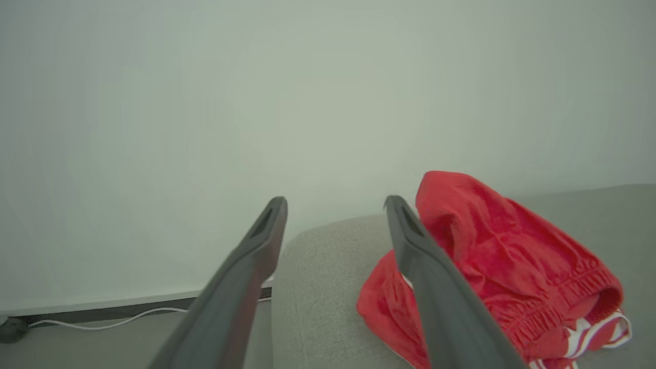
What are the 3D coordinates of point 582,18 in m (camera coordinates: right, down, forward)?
(0.478, -0.308, 0.443)

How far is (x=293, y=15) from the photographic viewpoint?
380 mm

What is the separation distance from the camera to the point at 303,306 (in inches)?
10.20

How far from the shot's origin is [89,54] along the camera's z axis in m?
0.361

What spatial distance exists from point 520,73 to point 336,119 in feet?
1.192

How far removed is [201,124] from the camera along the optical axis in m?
0.419

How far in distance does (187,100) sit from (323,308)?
14.50 inches

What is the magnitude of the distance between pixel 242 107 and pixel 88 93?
234 mm

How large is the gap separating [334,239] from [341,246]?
0.062ft

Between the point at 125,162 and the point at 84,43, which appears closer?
the point at 84,43

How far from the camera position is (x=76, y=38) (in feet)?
1.154

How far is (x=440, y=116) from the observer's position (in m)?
0.492

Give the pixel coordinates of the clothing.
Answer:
[492,251]

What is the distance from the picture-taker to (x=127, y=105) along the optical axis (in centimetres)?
39.1

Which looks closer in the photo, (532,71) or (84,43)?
(84,43)

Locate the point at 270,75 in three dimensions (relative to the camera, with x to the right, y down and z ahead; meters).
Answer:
(-0.092, -0.172, 0.406)

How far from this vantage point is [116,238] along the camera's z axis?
0.487 metres
